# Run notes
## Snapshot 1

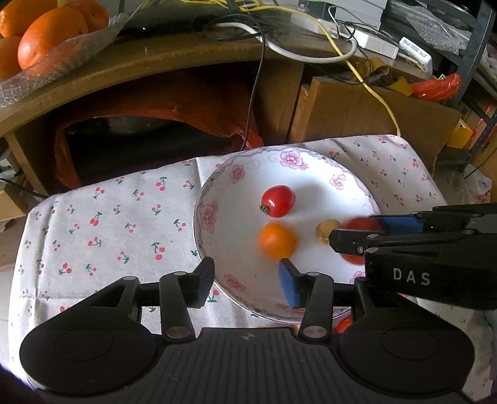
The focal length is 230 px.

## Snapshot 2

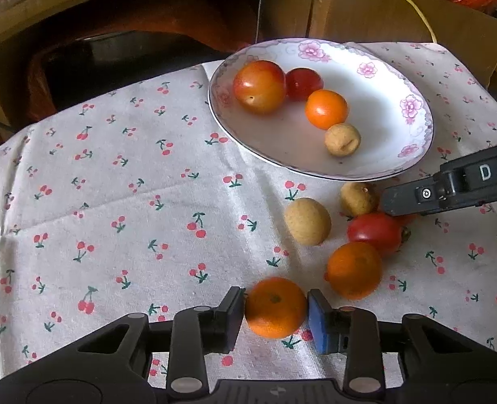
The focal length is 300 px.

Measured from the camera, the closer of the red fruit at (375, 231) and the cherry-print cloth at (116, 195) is the red fruit.
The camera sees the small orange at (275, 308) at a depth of 13 cm.
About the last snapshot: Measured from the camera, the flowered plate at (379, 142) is 22 cm away.
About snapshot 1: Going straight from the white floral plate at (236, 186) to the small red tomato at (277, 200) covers 5 cm.
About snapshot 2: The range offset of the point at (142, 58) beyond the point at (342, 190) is 17 cm.
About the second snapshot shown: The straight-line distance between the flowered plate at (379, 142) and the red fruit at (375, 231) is 9 cm.
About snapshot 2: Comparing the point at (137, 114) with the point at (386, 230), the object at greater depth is the point at (137, 114).
